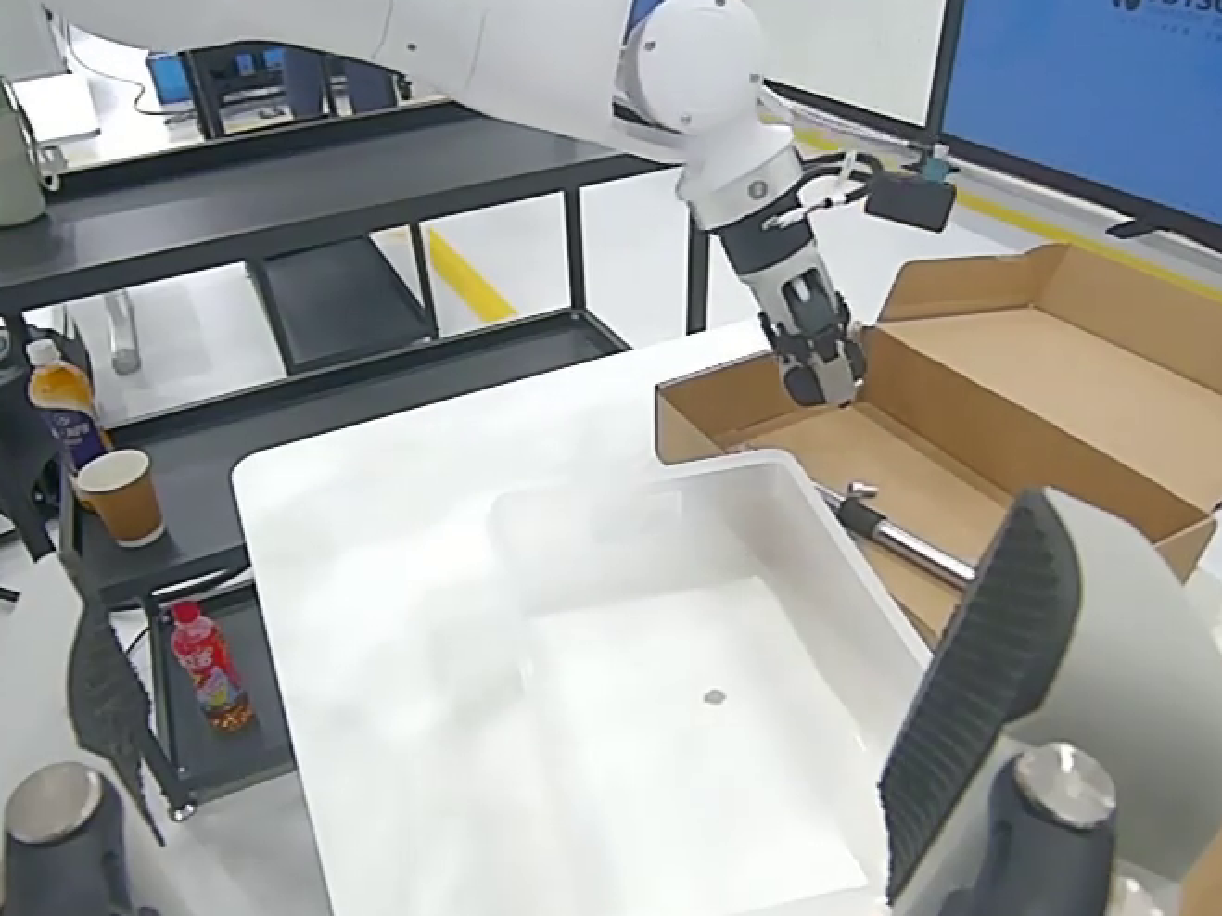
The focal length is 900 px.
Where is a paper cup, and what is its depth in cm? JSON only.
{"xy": [119, 484], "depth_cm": 107.6}
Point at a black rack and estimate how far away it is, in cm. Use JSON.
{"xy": [292, 206], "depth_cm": 95.5}
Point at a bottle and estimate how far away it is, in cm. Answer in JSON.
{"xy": [201, 648], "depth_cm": 117.1}
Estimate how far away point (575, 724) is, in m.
0.499
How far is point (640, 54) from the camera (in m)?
0.490
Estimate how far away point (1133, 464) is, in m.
0.593
